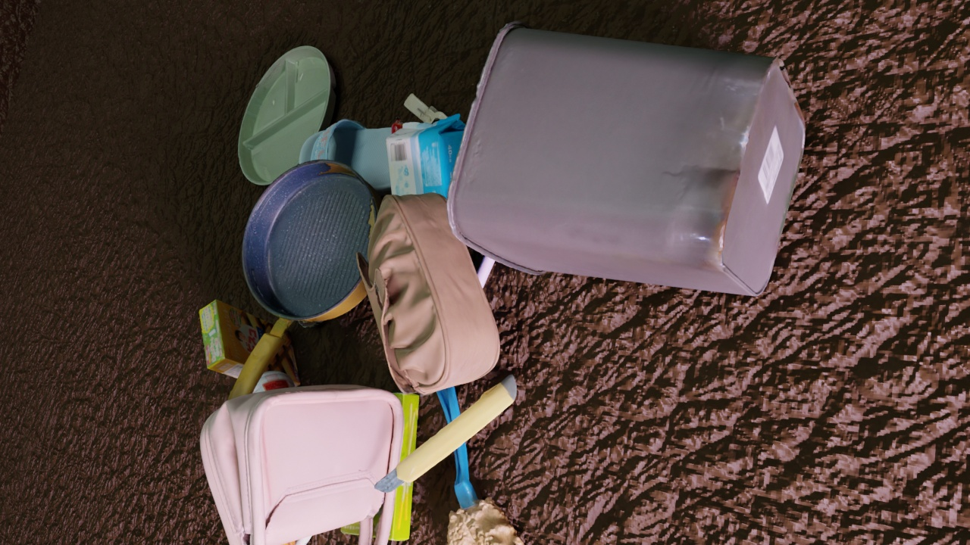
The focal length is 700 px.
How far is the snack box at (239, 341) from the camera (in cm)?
89.4
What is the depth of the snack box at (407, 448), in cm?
78.1
